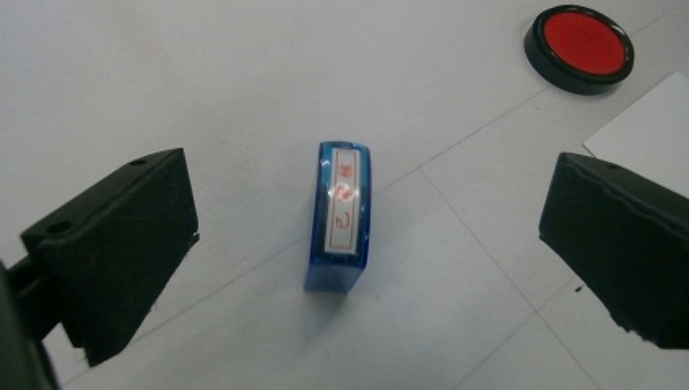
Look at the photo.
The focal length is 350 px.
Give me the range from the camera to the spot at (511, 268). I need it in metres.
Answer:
about 0.18 metres
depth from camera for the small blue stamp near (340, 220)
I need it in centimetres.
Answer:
about 12 centimetres
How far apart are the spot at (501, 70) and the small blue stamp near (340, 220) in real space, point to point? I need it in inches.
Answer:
about 7 inches
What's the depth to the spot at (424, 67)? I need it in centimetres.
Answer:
about 22 centimetres
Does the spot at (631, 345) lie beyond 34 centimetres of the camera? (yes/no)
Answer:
no
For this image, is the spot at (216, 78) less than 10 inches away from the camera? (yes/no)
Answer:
yes
